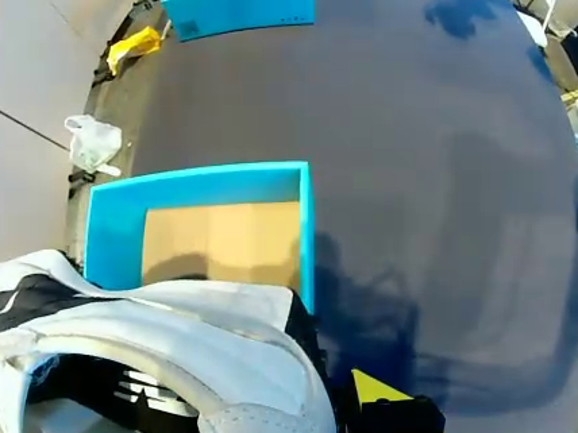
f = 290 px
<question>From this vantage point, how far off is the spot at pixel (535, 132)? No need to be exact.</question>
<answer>Approx. 17 inches.</answer>
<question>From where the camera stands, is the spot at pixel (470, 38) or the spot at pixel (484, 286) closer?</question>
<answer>The spot at pixel (484, 286).</answer>
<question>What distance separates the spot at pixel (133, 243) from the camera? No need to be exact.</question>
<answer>Approx. 16 inches.</answer>
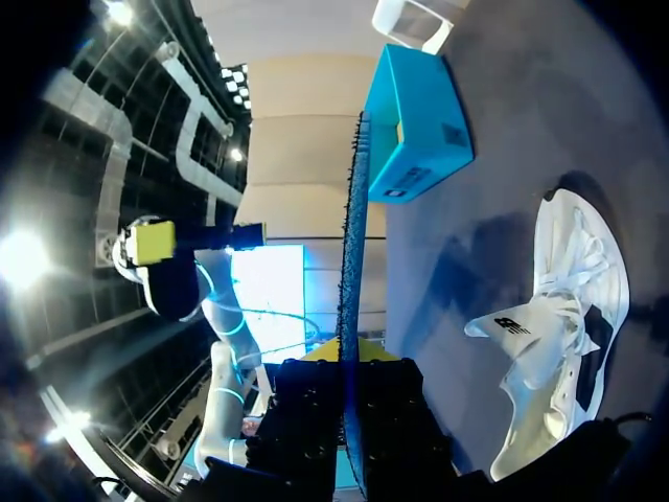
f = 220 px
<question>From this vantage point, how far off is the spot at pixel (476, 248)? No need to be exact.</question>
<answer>Approx. 13 inches.</answer>
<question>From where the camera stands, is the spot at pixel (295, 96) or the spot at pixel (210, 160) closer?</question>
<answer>The spot at pixel (295, 96).</answer>
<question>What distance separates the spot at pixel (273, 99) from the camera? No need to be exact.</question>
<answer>Approx. 71 inches.</answer>
